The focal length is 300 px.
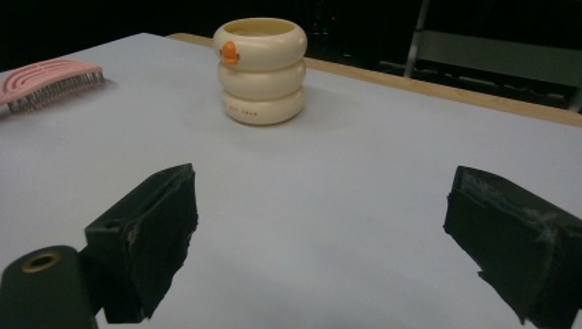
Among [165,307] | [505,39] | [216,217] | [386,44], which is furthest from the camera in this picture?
[386,44]

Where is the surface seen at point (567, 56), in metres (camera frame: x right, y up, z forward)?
(1.248, 0.484, 1.338)

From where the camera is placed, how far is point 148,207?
0.232 feet

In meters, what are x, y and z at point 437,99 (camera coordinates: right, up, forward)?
(0.199, 0.088, 0.403)

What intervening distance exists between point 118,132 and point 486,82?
201.1cm

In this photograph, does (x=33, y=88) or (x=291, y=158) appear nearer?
(x=291, y=158)

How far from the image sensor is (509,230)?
0.069m

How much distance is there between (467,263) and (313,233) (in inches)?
4.28

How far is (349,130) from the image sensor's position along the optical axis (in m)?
0.339

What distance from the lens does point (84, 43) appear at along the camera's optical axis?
1012 mm

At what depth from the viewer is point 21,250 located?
8.42 inches

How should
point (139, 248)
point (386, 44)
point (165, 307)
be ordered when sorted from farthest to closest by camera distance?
point (386, 44) → point (165, 307) → point (139, 248)

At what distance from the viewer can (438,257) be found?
21.0 centimetres

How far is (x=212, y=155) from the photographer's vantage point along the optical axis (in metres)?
0.304

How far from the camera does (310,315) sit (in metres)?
0.179

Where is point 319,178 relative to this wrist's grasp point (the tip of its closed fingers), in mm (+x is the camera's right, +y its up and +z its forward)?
(18, -7, 163)

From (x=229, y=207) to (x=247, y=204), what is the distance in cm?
1.5

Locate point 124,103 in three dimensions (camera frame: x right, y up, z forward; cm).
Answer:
(-21.9, 8.0, 39.2)

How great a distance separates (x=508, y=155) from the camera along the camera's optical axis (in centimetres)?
30.3

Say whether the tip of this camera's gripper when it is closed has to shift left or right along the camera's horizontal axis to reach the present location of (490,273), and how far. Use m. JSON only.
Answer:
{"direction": "right", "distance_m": 0.043}

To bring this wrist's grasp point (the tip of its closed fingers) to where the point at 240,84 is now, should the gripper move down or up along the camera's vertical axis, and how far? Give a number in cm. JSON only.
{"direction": "up", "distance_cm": 9.0}

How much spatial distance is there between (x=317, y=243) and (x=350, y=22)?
1.881 metres

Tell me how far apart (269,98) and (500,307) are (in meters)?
0.261

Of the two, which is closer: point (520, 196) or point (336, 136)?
point (520, 196)

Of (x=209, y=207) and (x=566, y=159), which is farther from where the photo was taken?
(x=566, y=159)

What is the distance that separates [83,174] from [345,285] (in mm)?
256

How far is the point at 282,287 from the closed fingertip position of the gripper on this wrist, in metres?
0.110
